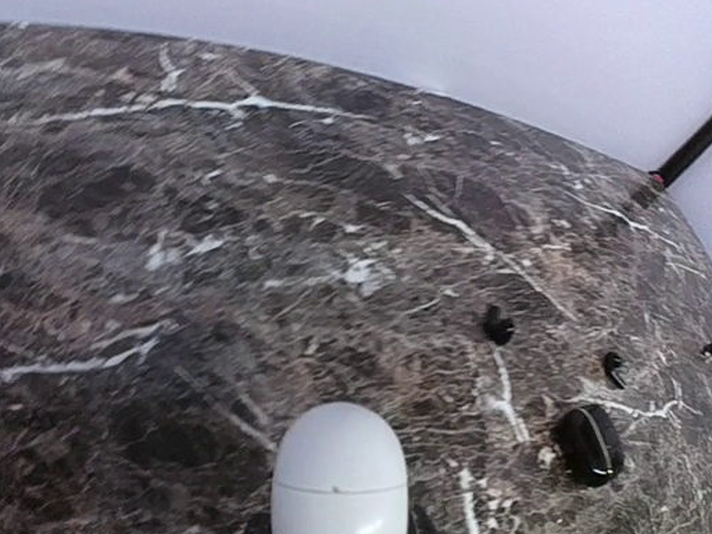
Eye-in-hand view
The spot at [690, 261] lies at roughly 0.582 meters from the camera.
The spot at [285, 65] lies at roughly 0.391 meters from the camera.
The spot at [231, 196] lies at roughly 0.273 meters from the camera.
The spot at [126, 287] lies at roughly 0.210 meters from the camera.
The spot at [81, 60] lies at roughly 0.290 meters from the camera.
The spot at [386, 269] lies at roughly 0.293 meters from the camera.
